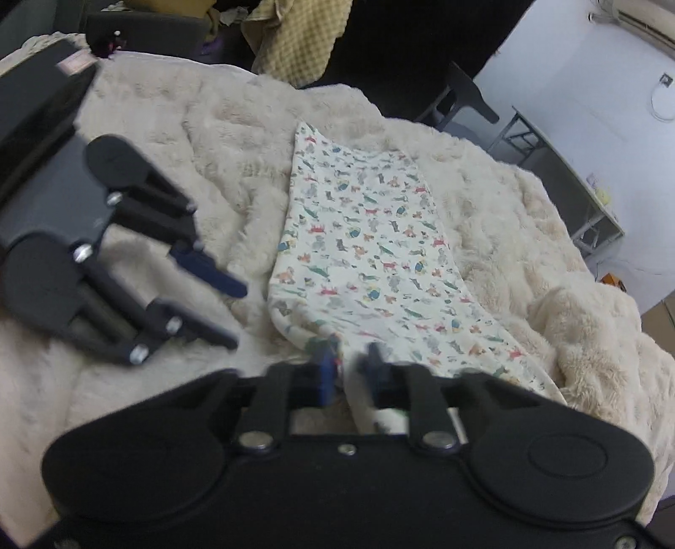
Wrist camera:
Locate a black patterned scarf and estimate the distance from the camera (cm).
The camera can't see the black patterned scarf from here.

What's the z-distance of the blanket at x=211, y=139 from the camera? Use a full sentence.
From where the picture was taken, the blanket at x=211, y=139 is about 37.4cm away.

Give a pixel on any cloth, and its distance along the optical axis in cm.
x=371, y=237, 42.8cm

Does this frame include the dark chair? (yes/no)
Yes.

